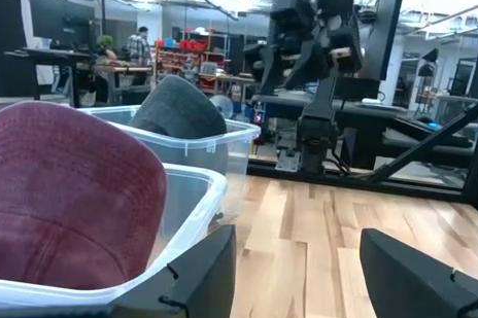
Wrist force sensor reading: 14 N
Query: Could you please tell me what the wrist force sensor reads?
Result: The wrist force sensor reads 14 N.
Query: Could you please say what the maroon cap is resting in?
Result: A clear plastic bin.
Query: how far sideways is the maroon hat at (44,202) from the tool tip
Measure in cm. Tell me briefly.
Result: 16 cm left, approximately.
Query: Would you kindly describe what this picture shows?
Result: A gripper's two dark fingers are over a light wooden tabletop beside clear plastic bins holding a maroon cap and a dark grey cap, with a black robot arm and a busy workshop behind.
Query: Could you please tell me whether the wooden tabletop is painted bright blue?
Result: No, it's light natural wood.
